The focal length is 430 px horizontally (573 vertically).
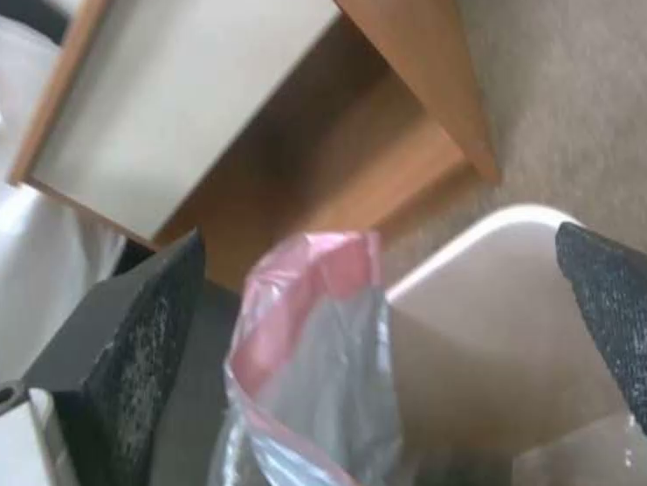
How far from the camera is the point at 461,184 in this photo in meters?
0.56

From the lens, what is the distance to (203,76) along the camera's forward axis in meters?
0.42

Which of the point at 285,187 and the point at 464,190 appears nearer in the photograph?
the point at 464,190

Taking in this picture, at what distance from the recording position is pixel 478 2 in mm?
648

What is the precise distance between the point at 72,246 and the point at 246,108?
0.32 m

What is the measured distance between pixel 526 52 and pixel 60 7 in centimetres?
75.0

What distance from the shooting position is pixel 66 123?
0.46 metres

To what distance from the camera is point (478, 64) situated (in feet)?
2.00

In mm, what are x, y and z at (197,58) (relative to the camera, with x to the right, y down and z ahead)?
(-120, -133, 409)

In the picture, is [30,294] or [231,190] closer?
[30,294]

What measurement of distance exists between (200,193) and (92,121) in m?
0.24

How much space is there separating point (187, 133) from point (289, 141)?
0.38 m

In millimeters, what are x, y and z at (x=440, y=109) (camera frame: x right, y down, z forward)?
(127, -108, 451)

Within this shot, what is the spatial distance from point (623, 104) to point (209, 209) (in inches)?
22.63

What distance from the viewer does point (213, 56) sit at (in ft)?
1.34

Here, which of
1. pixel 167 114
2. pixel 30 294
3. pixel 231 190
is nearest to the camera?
pixel 167 114

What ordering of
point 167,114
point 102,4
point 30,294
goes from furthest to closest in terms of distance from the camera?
point 30,294, point 167,114, point 102,4

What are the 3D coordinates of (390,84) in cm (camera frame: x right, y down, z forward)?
(10.6, -18.6, 65.6)

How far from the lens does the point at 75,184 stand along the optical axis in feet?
1.70

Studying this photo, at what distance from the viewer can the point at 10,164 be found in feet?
1.91

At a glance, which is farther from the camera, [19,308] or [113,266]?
[113,266]

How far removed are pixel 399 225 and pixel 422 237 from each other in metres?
0.04

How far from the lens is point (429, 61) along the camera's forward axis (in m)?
0.48
